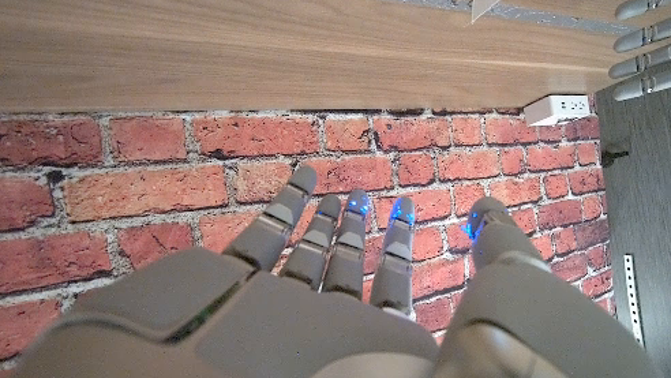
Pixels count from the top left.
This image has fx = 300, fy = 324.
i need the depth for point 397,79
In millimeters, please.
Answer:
486
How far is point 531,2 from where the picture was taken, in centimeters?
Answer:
34.0
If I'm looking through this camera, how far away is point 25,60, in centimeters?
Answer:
33.8
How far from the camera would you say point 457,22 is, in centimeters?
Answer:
35.9
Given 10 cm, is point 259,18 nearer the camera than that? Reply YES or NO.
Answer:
NO
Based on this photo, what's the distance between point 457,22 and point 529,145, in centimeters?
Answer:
50.2
